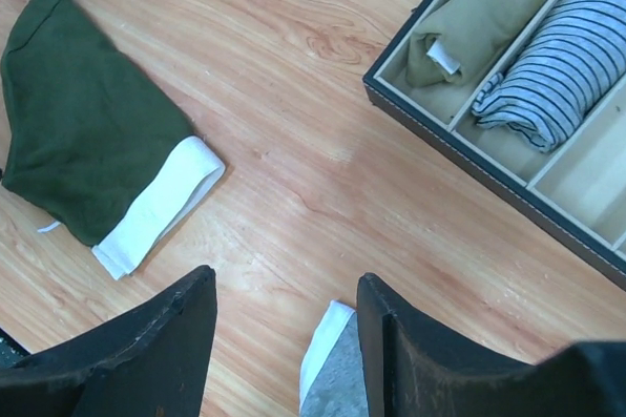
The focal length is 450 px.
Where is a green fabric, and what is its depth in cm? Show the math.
Pixel: (99, 126)
Opposite edges: (9, 189), (122, 53)
Apparent size = sqrt((122 - 9)^2 + (189 - 53)^2) = 177 px
True size ≈ 15.4 cm
Depth = focal length * true size / apparent size = 450 * 15.4 / 177 = 39.2 cm
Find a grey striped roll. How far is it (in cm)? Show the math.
Pixel: (603, 21)
Opposite edges: (537, 33), (606, 91)
Apparent size = sqrt((606 - 537)^2 + (91 - 33)^2) = 90 px
True size ≈ 5.3 cm
Depth = focal length * true size / apparent size = 450 * 5.3 / 90 = 26.5 cm
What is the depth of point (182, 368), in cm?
10.5
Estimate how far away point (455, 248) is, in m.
0.323
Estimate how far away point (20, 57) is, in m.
0.398
